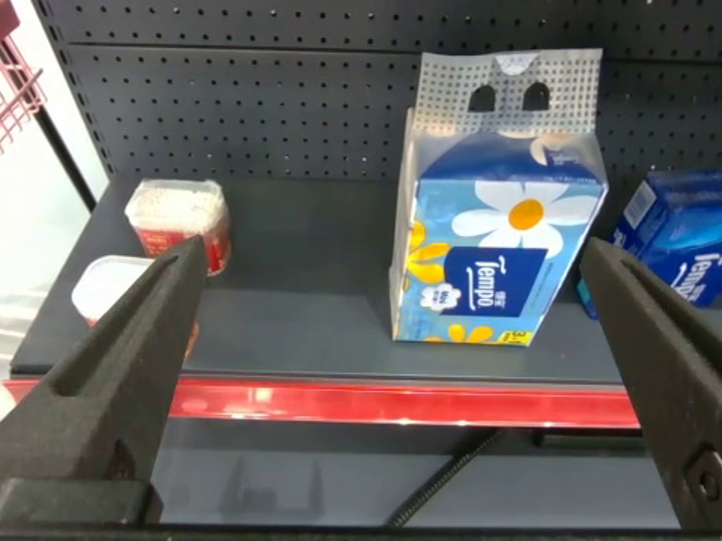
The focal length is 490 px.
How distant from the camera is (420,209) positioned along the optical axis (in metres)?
0.345

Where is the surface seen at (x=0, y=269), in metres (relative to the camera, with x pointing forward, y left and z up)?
(1.163, 0.867, 0.002)

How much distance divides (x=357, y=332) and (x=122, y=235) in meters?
0.300

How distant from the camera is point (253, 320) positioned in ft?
1.610

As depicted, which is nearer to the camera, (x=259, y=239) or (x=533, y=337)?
(x=533, y=337)

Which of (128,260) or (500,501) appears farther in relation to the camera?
(500,501)

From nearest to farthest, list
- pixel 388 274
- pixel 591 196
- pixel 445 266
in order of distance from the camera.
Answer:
pixel 591 196, pixel 445 266, pixel 388 274

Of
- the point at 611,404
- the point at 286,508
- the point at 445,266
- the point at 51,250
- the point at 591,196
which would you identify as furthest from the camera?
the point at 51,250

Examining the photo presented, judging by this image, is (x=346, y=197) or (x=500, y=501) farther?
(x=500, y=501)

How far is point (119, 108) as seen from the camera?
22.77 inches

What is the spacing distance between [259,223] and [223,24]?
21.3 centimetres

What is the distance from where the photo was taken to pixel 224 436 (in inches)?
32.57

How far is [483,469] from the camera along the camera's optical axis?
80.3cm

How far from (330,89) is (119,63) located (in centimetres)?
23.4

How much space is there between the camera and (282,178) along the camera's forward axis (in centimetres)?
64.0

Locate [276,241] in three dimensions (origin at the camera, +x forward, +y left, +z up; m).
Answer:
(0.561, 0.098, 0.033)

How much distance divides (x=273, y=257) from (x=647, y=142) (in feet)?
1.527

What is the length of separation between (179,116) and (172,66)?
0.061m

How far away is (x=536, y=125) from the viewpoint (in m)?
0.350

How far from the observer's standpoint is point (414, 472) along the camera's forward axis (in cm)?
80.2

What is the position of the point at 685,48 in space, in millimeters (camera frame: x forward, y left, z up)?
(510, -334, 229)

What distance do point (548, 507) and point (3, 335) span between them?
1.141 meters

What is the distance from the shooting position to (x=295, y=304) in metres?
0.504
